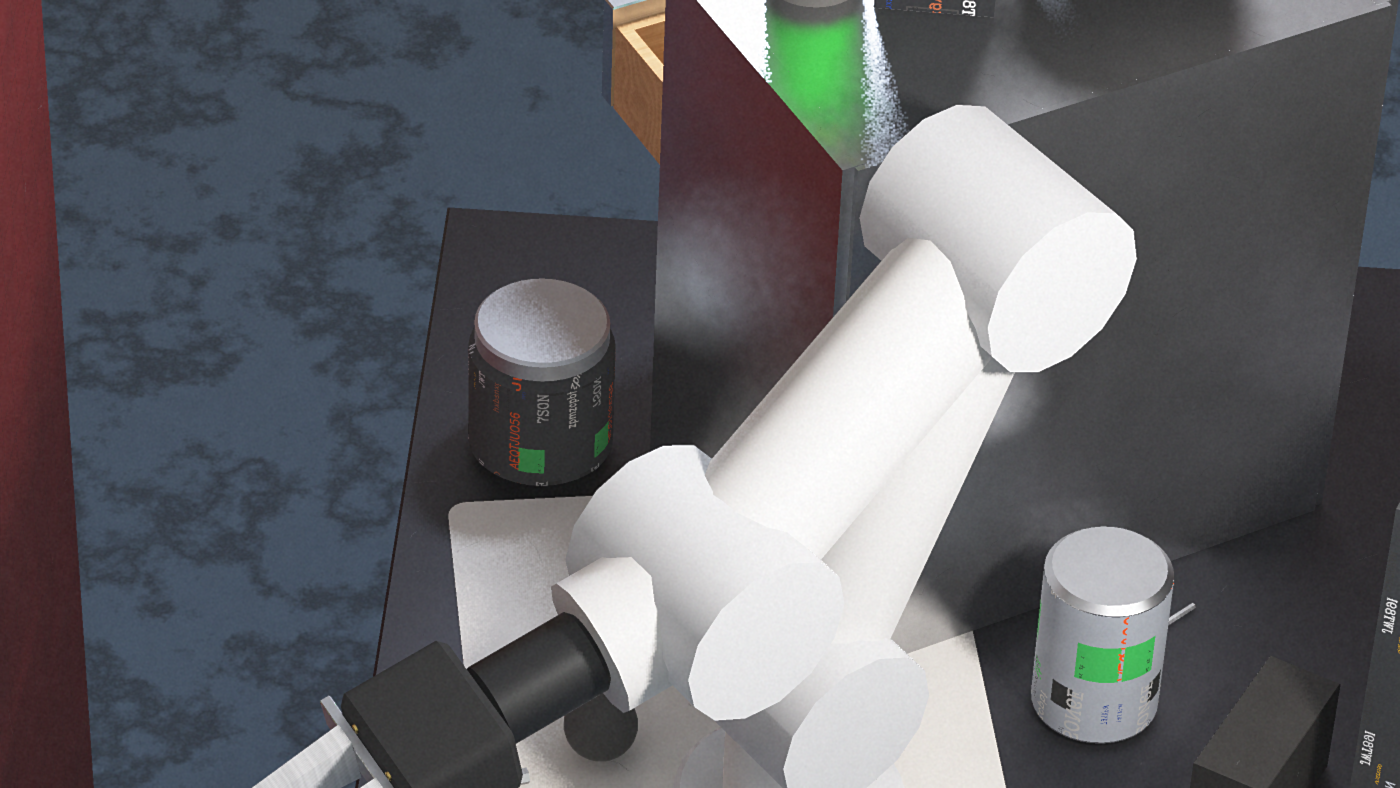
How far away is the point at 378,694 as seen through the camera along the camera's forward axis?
8.515ft

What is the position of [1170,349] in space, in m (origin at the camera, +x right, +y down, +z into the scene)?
(0.272, -0.026, 2.944)

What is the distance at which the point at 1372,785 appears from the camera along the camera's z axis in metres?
2.851

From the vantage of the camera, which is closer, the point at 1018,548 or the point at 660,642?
the point at 660,642

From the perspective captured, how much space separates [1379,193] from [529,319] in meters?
1.546

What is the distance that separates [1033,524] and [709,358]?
0.700 feet

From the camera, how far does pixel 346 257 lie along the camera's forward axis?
432.9 cm

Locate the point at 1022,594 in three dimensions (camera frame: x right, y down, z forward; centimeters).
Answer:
(19.1, 11.9, 301.8)

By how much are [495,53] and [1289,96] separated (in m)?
1.772

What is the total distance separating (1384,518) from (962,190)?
0.562 m

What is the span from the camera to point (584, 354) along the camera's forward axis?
9.979 ft

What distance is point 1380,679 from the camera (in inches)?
110.21

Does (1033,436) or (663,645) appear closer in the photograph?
(663,645)

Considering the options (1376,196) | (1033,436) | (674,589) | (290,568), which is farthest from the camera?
(1376,196)

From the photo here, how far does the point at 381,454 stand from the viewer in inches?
163.14

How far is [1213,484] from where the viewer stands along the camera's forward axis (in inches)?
119.74

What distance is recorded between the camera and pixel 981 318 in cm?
263.6

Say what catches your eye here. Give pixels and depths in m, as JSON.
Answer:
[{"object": "ball", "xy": [600, 730], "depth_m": 2.897}, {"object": "can", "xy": [1101, 634], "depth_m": 2.887}]
